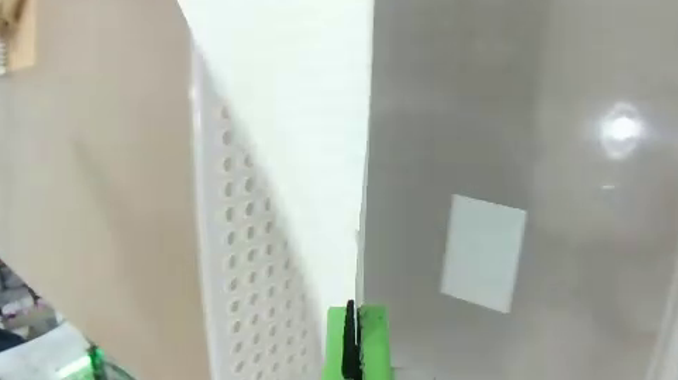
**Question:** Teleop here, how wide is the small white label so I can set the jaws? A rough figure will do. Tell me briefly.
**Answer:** About 3 centimetres.

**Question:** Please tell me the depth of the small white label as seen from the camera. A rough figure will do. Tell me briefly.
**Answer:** Around 23 centimetres.

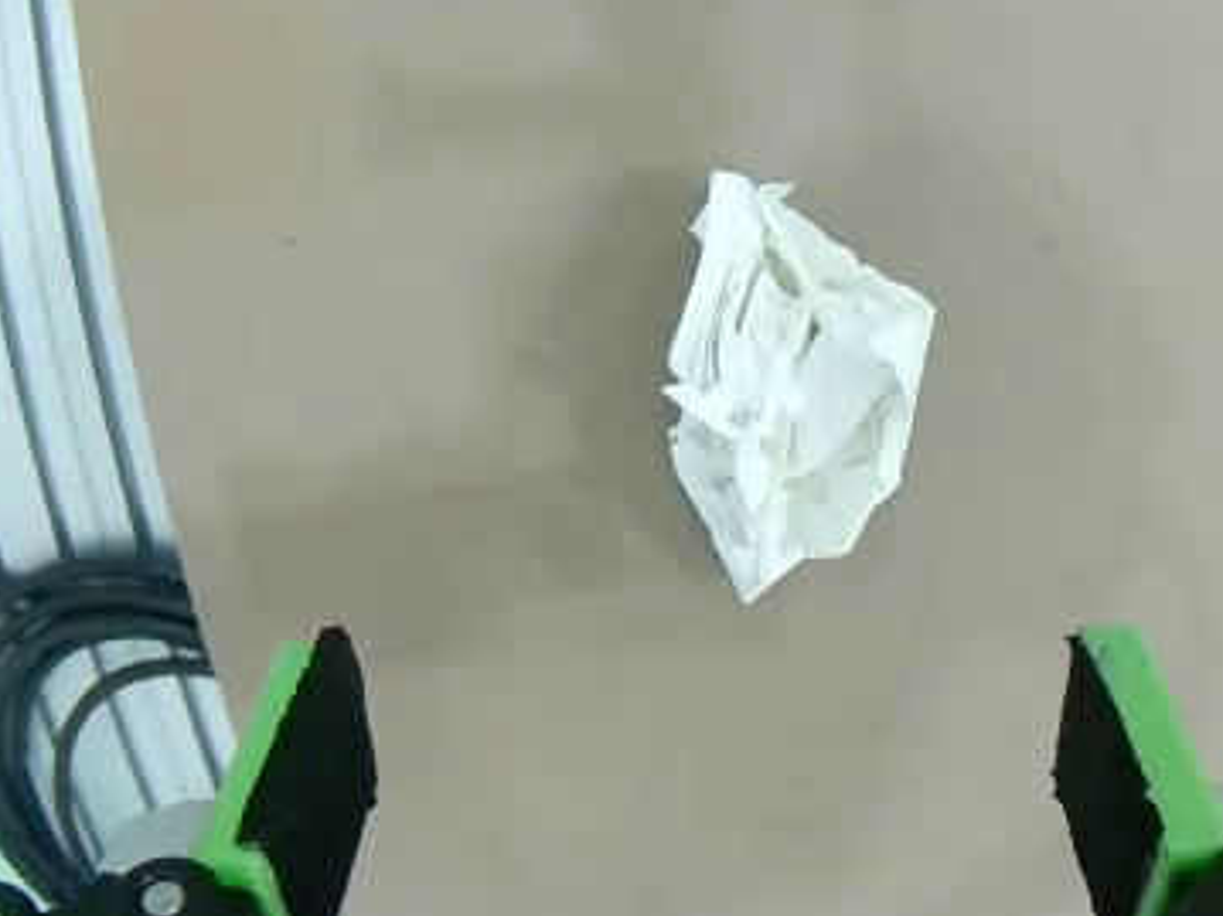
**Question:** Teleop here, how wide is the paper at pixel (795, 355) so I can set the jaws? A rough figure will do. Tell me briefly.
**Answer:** About 4 centimetres.

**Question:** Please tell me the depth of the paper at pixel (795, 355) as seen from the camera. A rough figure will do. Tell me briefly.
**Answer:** Around 18 centimetres.

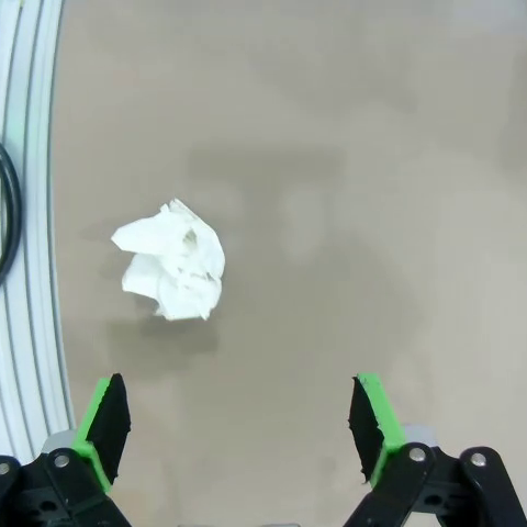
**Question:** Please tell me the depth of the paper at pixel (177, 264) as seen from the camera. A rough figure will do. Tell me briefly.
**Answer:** Around 18 centimetres.

